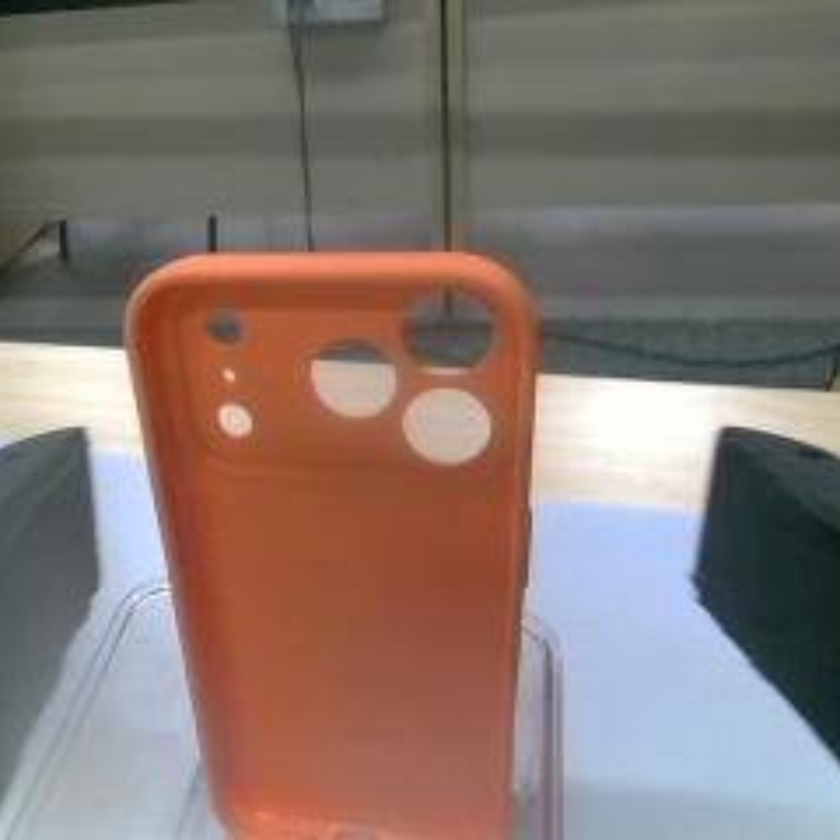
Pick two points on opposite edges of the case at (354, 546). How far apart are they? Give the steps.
True size: about 7.5 cm
Edges: (166, 546), (526, 546)
Apparent size = 526 - 166 = 360 px
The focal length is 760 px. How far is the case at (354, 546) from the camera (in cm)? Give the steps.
Distance = focal length * true size / apparent size = 760 * 7.5 / 360 = 15.8 cm
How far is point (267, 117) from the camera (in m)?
1.302
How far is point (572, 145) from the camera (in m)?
1.270
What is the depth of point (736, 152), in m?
1.222
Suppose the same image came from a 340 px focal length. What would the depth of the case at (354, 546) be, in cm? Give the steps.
Distance = focal length * true size / apparent size = 340 * 7.5 / 360 = 7.1 cm
